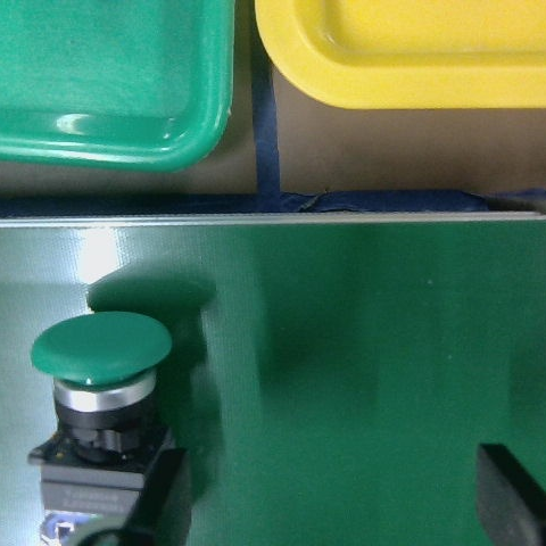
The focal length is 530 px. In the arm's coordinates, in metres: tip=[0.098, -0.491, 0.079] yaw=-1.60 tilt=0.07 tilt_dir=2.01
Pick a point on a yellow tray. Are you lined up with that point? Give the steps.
Yellow tray: at (355, 54)
Going straight down, the gripper lands at: (329, 438)
Gap right in the picture ~ 0.012 m
Gap up in the picture ~ 0.135 m
Picture right, in the arm's axes = (cos(yaw), sin(yaw)) = (cos(-1.60), sin(-1.60)) = (-0.029, -1.000)
Picture up, in the arm's axes = (-sin(yaw), cos(yaw)) = (1.000, -0.029)
Move = gap right * picture right + gap up * picture up = 0.012 * (-0.029, -1.000) + 0.135 * (1.000, -0.029) = (0.135, -0.016) m
New position = tip + move = (0.098, -0.491) + (0.135, -0.016) = (0.233, -0.507) m
Length of the move = sqrt(0.135**2 + (-0.016)**2) = 0.136 m
Lined up (within 0.02 m)? 0.136 >= 0.02, so no
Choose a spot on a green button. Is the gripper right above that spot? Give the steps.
Green button: at (105, 347)
Going straight down, the gripper lands at: (329, 438)
Gap right in the picture ~ -0.065 m
Gap up in the picture ~ 0.038 m
Picture right, in the arm's axes = (cos(yaw), sin(yaw)) = (cos(-1.60), sin(-1.60)) = (-0.029, -1.000)
Picture up, in the arm's axes = (-sin(yaw), cos(yaw)) = (1.000, -0.029)
Move = gap right * picture right + gap up * picture up = -0.065 * (-0.029, -1.000) + 0.038 * (1.000, -0.029) = (0.040, 0.064) m
New position = tip + move = (0.098, -0.491) + (0.040, 0.064) = (0.138, -0.427) m
Length of the move = sqrt(0.040**2 + 0.064**2) = 0.075 m
Lined up (within 0.02 m)? 0.075 >= 0.02, so no
